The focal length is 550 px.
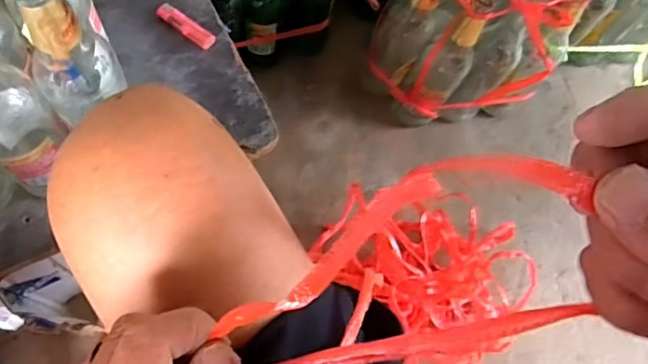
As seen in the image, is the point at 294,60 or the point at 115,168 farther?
the point at 294,60

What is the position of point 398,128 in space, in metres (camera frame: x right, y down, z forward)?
(0.114, -0.088, 0.893)

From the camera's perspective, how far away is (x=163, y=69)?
2.039 ft

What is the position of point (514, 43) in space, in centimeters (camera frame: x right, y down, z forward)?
(25.7, -19.3, 78.4)

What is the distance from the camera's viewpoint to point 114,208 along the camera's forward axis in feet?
0.826

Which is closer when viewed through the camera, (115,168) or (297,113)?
(115,168)

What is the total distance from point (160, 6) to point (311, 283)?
0.545m

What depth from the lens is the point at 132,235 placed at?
0.252 m

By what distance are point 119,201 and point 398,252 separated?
1.774 feet

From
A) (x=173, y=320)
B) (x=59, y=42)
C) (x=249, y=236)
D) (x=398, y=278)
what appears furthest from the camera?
(x=398, y=278)

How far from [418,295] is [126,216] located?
548 millimetres

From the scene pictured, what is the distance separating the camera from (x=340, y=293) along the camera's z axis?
13.05 inches

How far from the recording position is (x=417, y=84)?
2.647 feet

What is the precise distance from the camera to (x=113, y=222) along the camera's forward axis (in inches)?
9.92

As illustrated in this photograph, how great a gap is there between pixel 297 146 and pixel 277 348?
2.039 feet

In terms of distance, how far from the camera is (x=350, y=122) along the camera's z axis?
0.901 metres

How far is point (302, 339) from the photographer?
0.273 meters

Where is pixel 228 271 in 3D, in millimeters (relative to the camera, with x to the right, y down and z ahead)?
(-48, 43, 264)

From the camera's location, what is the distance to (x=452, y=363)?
0.747 meters

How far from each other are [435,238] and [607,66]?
0.498 m

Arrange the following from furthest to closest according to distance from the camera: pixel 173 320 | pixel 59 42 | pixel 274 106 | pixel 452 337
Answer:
pixel 274 106 > pixel 59 42 > pixel 452 337 > pixel 173 320

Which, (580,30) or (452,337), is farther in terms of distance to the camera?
(580,30)

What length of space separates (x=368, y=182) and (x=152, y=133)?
62.0 cm
